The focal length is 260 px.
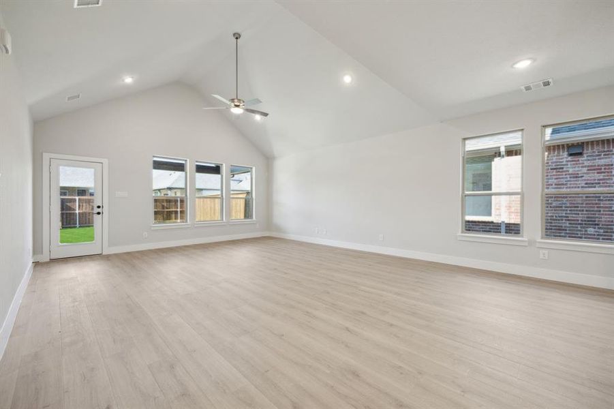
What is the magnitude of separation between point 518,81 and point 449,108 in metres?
1.05

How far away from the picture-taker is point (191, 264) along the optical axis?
4.76m

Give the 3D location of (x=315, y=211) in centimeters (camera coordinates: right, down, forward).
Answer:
(23, 20, 731)

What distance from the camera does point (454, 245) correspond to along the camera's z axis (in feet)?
15.7

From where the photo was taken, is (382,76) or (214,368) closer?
(214,368)

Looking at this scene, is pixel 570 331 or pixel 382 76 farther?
pixel 382 76

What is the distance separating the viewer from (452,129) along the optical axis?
4.83 metres

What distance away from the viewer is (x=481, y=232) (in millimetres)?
4574

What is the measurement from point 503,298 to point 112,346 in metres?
4.05

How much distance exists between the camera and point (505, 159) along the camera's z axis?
439 centimetres

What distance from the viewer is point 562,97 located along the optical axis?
12.4 feet

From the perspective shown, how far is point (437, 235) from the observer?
5.00 meters

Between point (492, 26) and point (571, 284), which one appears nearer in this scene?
point (492, 26)

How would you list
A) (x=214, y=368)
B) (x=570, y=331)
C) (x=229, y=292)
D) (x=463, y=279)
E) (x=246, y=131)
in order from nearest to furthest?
1. (x=214, y=368)
2. (x=570, y=331)
3. (x=229, y=292)
4. (x=463, y=279)
5. (x=246, y=131)

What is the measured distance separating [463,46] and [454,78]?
2.36 ft

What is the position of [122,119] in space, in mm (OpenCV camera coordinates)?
(-4191, -1925, 5844)

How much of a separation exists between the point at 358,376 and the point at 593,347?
6.55 feet

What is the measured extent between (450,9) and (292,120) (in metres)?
4.39

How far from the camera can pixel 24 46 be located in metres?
2.55

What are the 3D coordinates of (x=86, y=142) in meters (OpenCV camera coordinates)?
(-4.65, -1.31, 5.42)

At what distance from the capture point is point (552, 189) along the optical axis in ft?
12.9

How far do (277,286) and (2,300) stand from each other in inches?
102

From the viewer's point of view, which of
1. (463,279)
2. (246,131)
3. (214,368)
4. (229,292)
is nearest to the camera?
(214,368)
